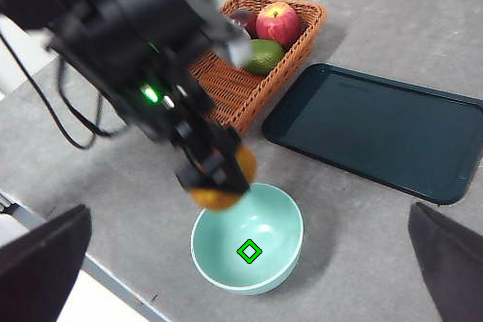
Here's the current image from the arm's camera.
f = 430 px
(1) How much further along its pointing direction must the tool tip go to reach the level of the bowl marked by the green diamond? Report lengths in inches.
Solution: 11.6 inches
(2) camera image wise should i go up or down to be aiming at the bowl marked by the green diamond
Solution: down
